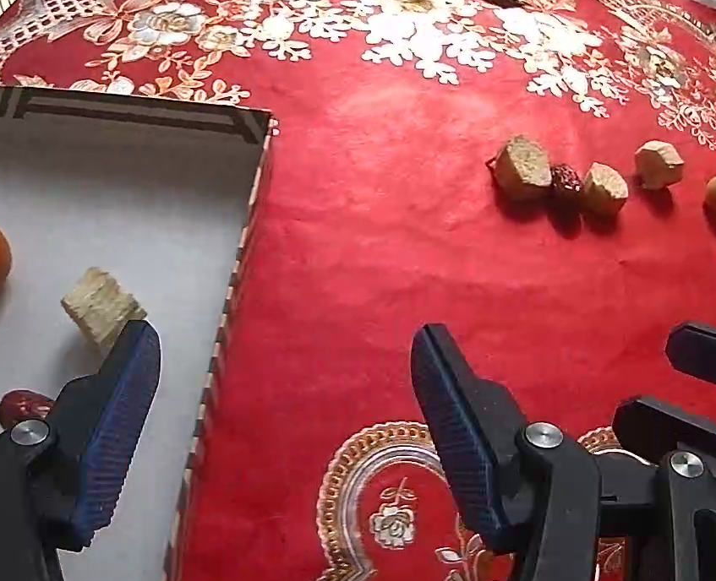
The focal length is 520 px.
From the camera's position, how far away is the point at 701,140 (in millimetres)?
315

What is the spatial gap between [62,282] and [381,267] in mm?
136

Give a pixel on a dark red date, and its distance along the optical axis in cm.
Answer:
[19,404], 15.0 cm

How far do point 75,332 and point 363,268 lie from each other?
12.2 centimetres

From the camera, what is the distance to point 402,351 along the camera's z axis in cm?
20.7

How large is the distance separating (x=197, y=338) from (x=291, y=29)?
21.6cm

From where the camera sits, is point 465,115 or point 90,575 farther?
point 465,115

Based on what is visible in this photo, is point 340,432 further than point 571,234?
No

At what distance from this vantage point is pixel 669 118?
320 mm

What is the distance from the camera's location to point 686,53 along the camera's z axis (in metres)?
0.374

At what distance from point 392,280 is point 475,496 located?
14.4cm

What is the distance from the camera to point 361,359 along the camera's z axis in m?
0.203

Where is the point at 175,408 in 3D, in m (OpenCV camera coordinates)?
(-0.064, 0.044, 0.178)

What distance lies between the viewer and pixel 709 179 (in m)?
0.295

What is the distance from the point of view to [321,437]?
7.28 inches

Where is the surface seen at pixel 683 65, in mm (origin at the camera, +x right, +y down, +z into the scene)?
(293, -178, 360)

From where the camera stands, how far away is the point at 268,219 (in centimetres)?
22.8

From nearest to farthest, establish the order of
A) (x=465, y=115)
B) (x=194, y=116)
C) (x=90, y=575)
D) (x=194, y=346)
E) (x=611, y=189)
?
(x=90, y=575), (x=194, y=346), (x=194, y=116), (x=611, y=189), (x=465, y=115)
